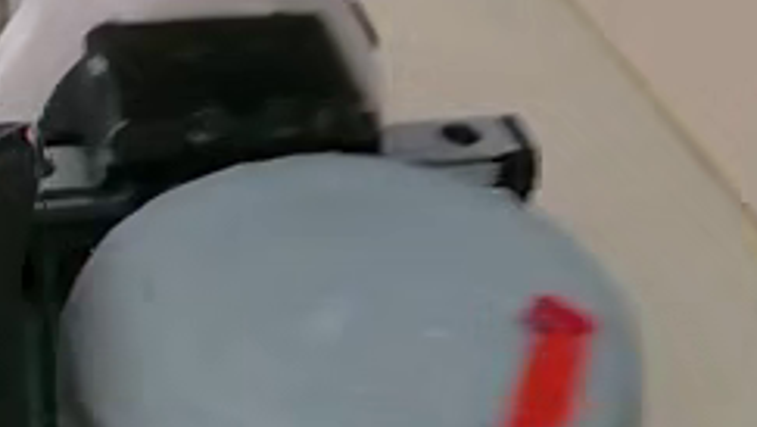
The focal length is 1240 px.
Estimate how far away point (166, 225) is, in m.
0.113
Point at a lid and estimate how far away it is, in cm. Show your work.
Position in the image: (353, 378)
Endpoints: (63, 398), (640, 398)
Apparent span = 640 - 63 = 577 px
True span ≈ 4.5 cm
Depth = focal length × true span / apparent span = 1240 × 4.5 / 577 = 9.7 cm
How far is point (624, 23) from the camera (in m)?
0.581
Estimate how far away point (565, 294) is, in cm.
10.3
